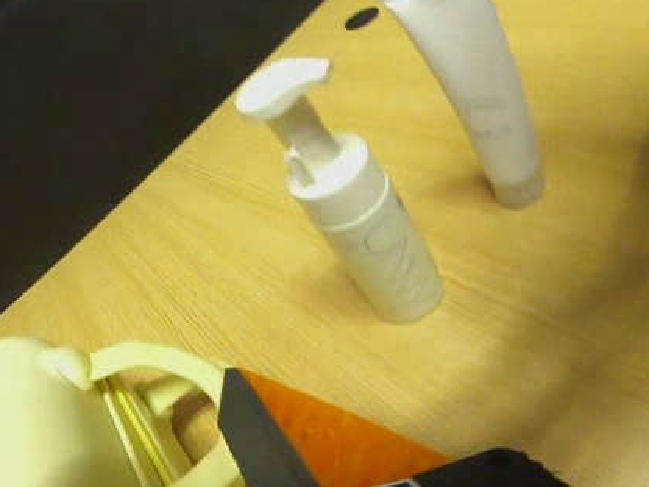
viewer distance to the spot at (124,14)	0.554 metres
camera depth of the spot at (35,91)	0.512 metres
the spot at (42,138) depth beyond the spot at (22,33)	0.074 metres
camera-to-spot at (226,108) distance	0.692 metres
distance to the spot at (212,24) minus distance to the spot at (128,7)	0.102 metres
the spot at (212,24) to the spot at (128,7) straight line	0.139 metres
